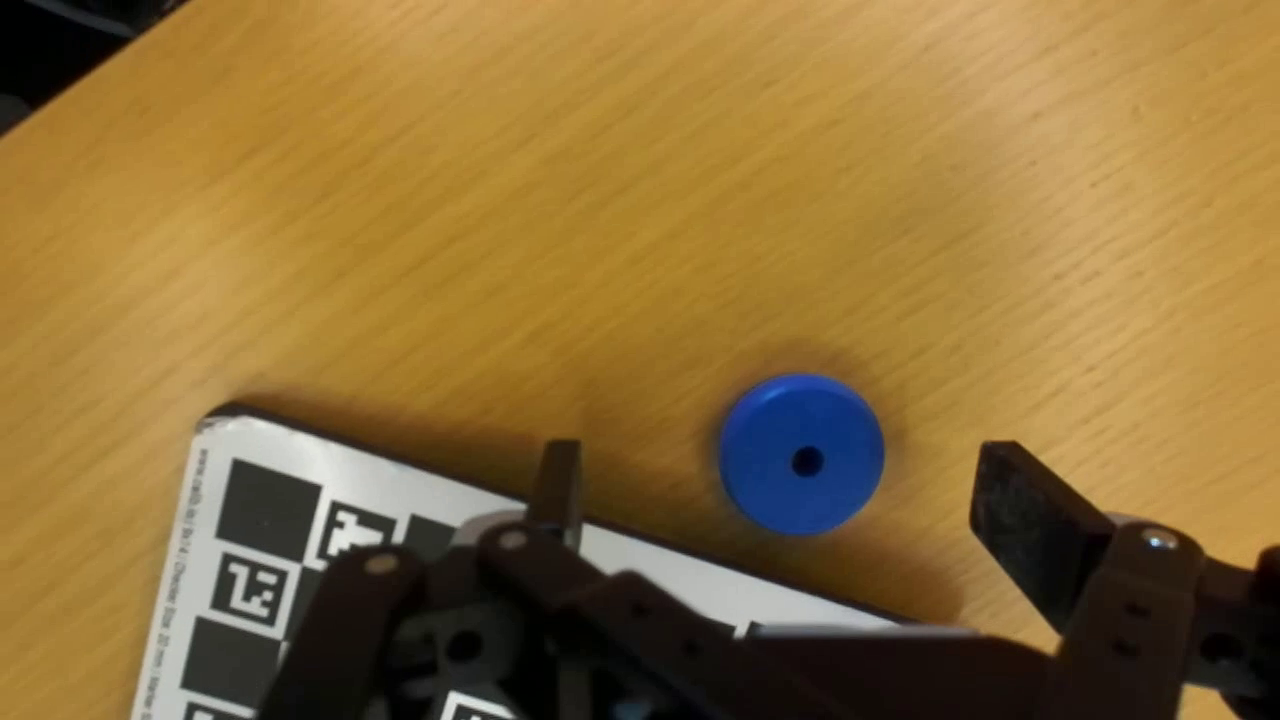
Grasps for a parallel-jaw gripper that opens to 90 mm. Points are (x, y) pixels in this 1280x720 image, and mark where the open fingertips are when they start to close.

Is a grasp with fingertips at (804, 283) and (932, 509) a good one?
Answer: No

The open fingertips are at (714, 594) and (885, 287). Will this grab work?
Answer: Yes

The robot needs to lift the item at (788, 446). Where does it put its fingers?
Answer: [[692, 520], [899, 371]]

